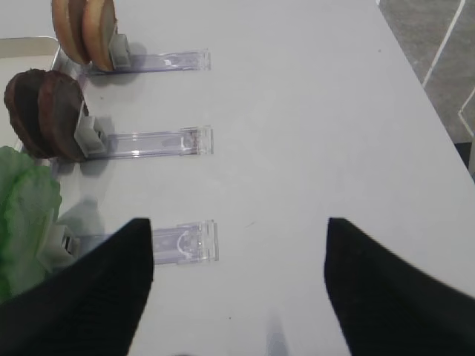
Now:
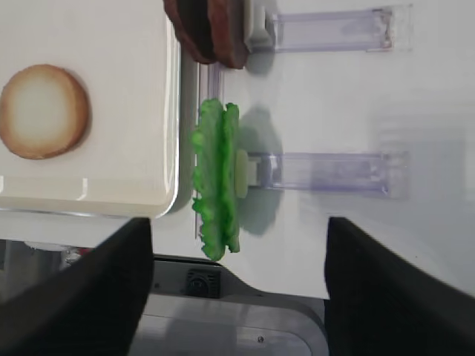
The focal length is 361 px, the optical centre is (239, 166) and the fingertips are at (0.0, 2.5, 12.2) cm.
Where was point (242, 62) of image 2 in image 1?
[71, 152]
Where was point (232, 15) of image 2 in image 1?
[60, 105]
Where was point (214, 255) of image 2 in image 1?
out of view
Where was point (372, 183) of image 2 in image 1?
[187, 254]
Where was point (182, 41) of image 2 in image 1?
[16, 126]
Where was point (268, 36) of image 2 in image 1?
[100, 142]
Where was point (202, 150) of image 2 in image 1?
out of view
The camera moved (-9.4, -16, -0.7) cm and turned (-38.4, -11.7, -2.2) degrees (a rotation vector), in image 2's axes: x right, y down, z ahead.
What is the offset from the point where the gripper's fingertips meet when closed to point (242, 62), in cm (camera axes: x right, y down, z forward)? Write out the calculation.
Same point in image 1: (71, 152)
Lens distortion: small
With the camera's turn undone = (71, 152) rotated by (38.4, 11.7, 2.2) degrees = (126, -137)
Parallax in y = -137 - 62 = -199 px
Pixels from centre = -137 - 166 = -303 px
Depth = (focal length * move down - pixels from centre * move ahead) / parallax = (361 * (-16) - (-303) * (-0.7)) / (-199) = (-5776 - 212.1) / (-199) = -5988.1 / (-199) = 30.1 cm
Right of the camera = (x - centre x) * depth / focal length = (242 - 239) * 30.1 / 361 = 0.3 cm
Down from the camera = (y - centre y) * depth / focal length = (62 - 166) * 30.1 / 361 = -8.7 cm
From the fingertips = (right, down, depth) - fingertips = (0.3, -8.7, 30.1) - (0.0, 2.5, 12.2) = (0.3, -11.2, 17.9) cm
Would closing now pinch that exact spot? no
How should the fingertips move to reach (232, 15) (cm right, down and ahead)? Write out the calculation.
Same point in image 1: (60, 105)
Lens distortion: small
With the camera's turn undone = (60, 105) rotated by (38.4, 11.7, 2.2) degrees = (99, -219)
Parallax in y = -219 - 15 = -234 px
Pixels from centre = -219 - 166 = -385 px
Depth = (focal length * move down - pixels from centre * move ahead) / parallax = (361 * (-16) - (-385) * (-0.7)) / (-234) = (-5776 - 269.5) / (-234) = -6045.5 / (-234) = 25.8 cm
Right of the camera = (x - centre x) * depth / focal length = (232 - 239) * 25.8 / 361 = -0.5 cm
Down from the camera = (y - centre y) * depth / focal length = (15 - 166) * 25.8 / 361 = -10.8 cm
From the fingertips = (right, down, depth) - fingertips = (-0.5, -10.8, 25.8) - (0.0, 2.5, 12.2) = (-0.5, -13.3, 13.6) cm
Would closing now pinch that exact spot? no
